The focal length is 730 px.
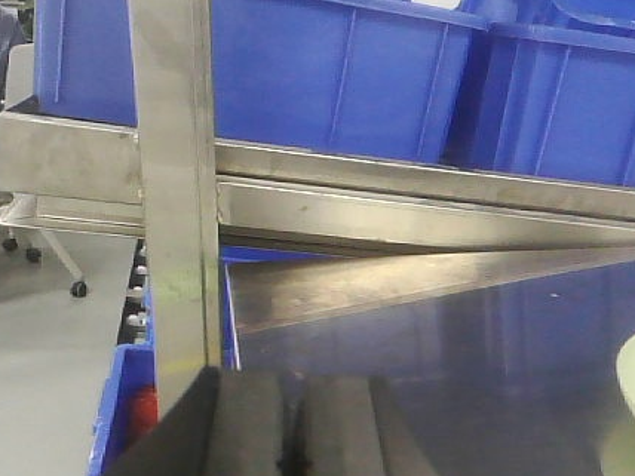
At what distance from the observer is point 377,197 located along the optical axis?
2.297 ft

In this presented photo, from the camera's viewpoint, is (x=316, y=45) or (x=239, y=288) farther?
(x=316, y=45)

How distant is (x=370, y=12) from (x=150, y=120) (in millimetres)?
260

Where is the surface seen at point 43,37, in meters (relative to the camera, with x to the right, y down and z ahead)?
(-0.267, -0.196, 0.706)

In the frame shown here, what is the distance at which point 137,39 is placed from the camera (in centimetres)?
56.1

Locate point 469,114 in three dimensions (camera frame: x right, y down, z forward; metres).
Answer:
(0.172, -0.140, 0.845)

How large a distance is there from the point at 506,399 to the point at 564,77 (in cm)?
44.3

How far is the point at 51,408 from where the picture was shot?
174.7 centimetres

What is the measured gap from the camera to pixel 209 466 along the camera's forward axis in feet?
0.276

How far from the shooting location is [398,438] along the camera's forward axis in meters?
0.095

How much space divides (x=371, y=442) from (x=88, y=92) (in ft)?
2.270

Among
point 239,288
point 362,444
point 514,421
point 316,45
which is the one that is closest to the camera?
point 362,444

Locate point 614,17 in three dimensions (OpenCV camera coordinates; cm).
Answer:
(37.8, -28.2, 96.5)

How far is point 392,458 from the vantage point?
9.0 cm

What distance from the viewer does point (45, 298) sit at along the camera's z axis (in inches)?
92.68

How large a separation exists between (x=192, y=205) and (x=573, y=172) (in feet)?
1.326

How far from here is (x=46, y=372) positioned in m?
1.902

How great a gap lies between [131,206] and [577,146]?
455 millimetres

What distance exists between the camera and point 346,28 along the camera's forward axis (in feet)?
2.427

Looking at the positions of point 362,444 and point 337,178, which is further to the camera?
point 337,178

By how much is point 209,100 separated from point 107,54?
178 mm

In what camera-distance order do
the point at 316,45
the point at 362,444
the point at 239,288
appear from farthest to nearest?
the point at 316,45
the point at 239,288
the point at 362,444

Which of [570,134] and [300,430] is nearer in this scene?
[300,430]
